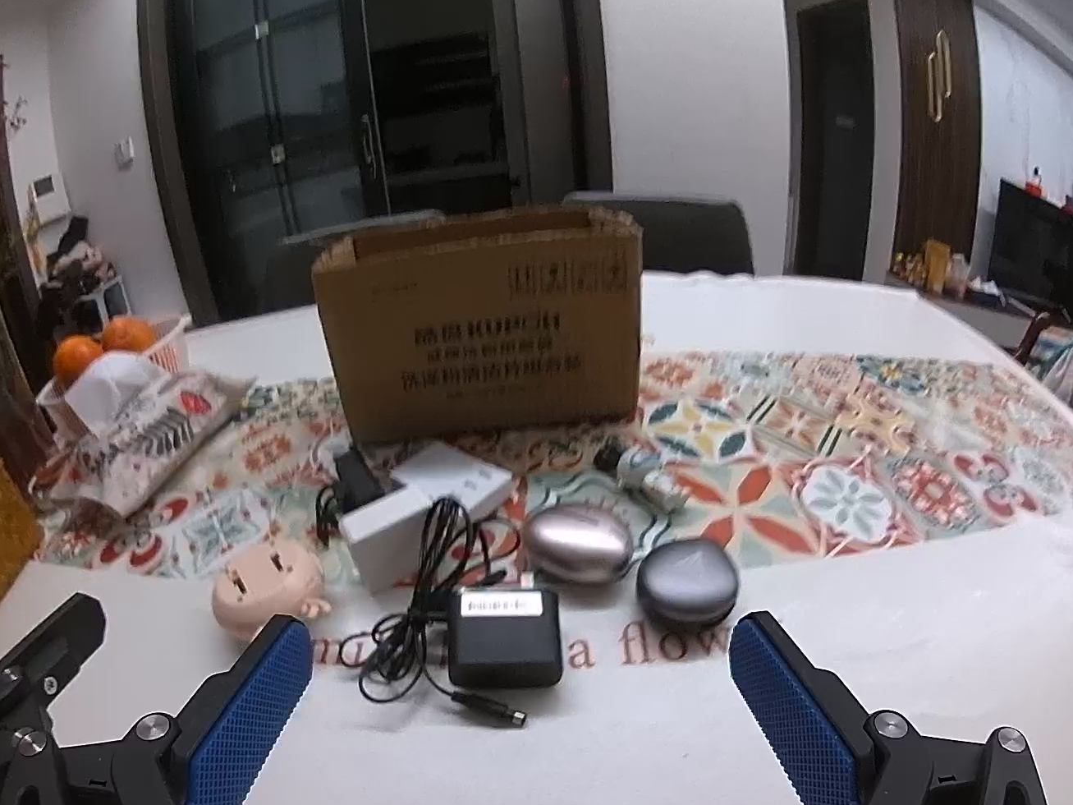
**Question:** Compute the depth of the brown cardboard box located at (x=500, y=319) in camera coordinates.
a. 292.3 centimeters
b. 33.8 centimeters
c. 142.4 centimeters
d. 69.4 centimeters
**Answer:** b. 33.8 centimeters

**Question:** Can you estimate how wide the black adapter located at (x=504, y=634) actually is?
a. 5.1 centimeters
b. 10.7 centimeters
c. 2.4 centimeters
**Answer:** a. 5.1 centimeters

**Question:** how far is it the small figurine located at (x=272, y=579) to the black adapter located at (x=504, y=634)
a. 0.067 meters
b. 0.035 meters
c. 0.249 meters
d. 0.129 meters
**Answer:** d. 0.129 meters

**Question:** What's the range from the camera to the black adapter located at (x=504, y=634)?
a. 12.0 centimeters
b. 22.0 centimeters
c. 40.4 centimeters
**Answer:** b. 22.0 centimeters

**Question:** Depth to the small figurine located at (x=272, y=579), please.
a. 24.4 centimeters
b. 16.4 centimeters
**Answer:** a. 24.4 centimeters

